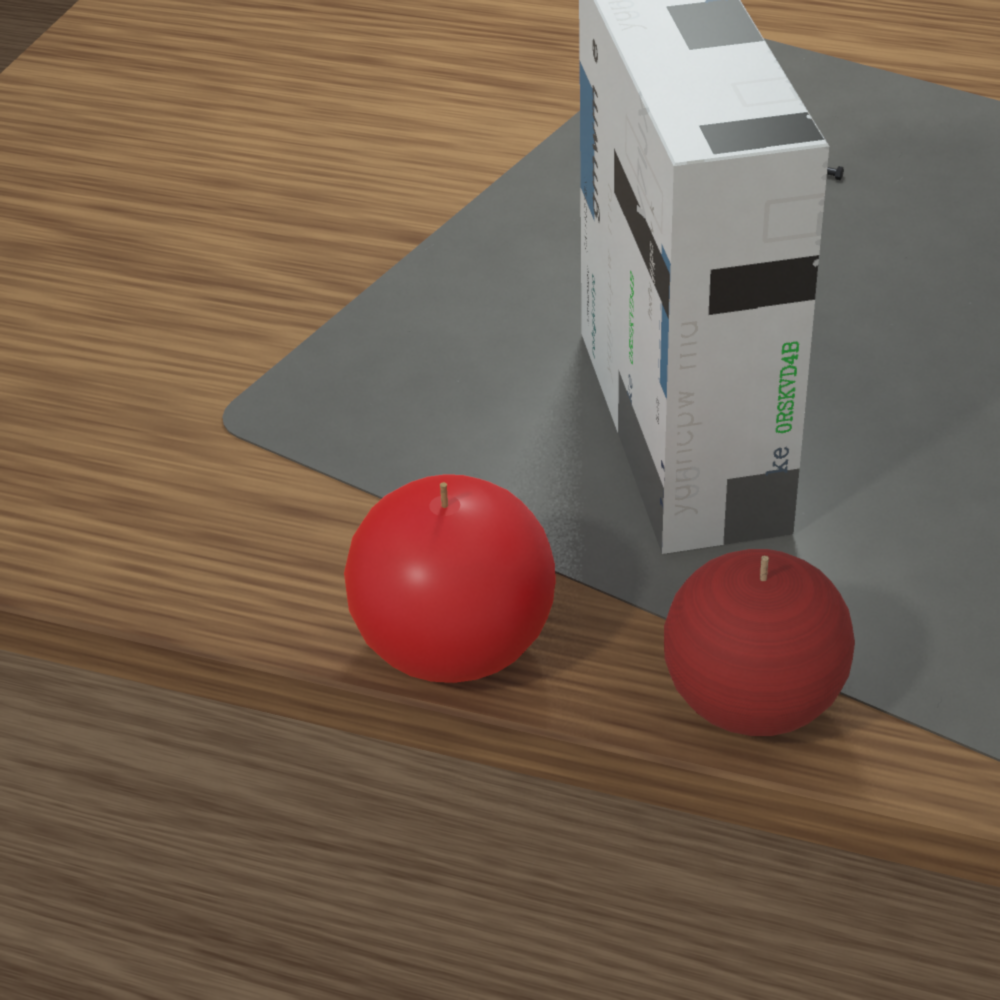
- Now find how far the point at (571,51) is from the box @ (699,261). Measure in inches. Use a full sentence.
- The point at (571,51) lies at a distance from the box @ (699,261) of about 18.1 inches.
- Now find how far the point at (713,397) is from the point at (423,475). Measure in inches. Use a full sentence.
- The point at (713,397) lies at a distance from the point at (423,475) of about 6.0 inches.
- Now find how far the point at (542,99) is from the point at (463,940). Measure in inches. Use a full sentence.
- The point at (542,99) lies at a distance from the point at (463,940) of about 37.3 inches.
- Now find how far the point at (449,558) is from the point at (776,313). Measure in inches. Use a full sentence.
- The point at (449,558) lies at a distance from the point at (776,313) of about 6.1 inches.
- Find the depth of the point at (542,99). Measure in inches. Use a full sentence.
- The point at (542,99) is at a depth of 42.2 inches.
